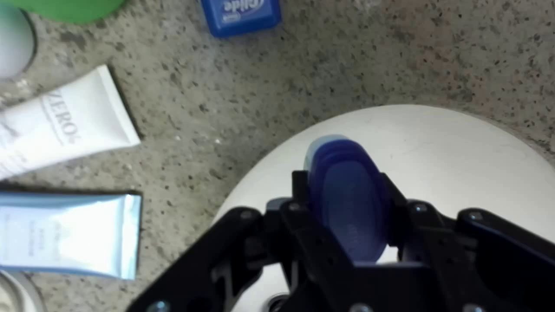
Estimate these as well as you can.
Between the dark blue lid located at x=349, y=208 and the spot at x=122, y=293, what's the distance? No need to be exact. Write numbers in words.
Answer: Sixteen centimetres.
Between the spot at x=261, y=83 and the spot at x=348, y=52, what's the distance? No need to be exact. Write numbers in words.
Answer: Six centimetres.
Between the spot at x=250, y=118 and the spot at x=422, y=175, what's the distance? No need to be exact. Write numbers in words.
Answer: Twelve centimetres.
